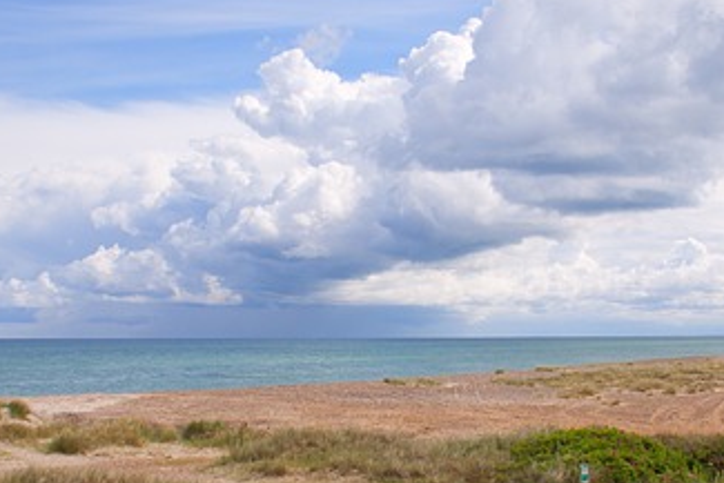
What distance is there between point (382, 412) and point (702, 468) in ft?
74.0

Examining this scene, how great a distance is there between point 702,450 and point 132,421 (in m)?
19.3

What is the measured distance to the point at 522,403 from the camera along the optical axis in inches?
1791

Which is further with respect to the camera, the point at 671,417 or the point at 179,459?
the point at 671,417

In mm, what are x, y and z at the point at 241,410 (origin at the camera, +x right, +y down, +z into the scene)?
(-5354, 7594, 42858)

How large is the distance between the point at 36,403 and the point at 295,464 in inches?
1169

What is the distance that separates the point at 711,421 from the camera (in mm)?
33679

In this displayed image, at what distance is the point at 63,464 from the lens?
80.0 feet

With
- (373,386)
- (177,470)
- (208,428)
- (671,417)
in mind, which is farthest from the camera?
(373,386)

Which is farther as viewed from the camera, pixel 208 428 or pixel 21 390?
pixel 21 390

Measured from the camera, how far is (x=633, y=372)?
226 feet

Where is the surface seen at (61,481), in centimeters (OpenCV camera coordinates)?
(-533, 429, 1707)

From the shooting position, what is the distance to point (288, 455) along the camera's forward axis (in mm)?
22671

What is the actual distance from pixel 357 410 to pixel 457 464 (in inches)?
863

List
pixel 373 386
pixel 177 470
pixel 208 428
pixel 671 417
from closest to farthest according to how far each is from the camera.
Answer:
pixel 177 470
pixel 208 428
pixel 671 417
pixel 373 386

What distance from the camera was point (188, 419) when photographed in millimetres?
38038

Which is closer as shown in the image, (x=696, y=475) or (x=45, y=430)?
(x=696, y=475)

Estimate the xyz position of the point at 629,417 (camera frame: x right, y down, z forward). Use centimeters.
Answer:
(1025, 676, 3623)

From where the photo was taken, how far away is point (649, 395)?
4834 cm

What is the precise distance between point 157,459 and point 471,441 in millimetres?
8302

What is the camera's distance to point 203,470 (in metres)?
22.1

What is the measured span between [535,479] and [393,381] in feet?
143

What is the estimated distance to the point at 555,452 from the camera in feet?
64.6
